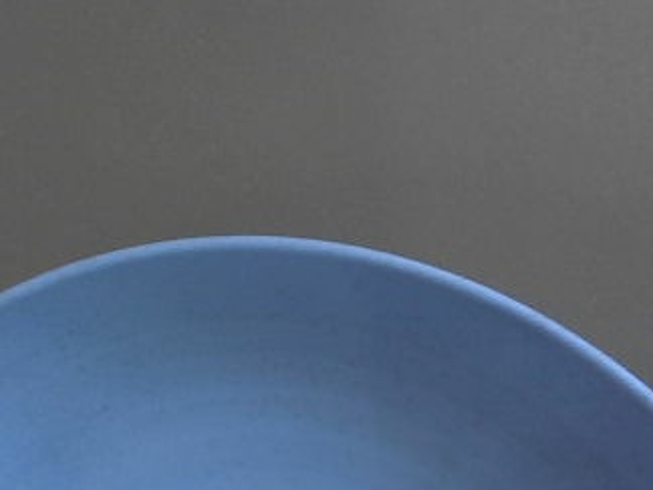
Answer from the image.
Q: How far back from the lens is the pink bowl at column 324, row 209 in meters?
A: Not in this picture.
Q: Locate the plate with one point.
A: column 148, row 462
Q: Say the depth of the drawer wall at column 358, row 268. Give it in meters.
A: Not in frame.
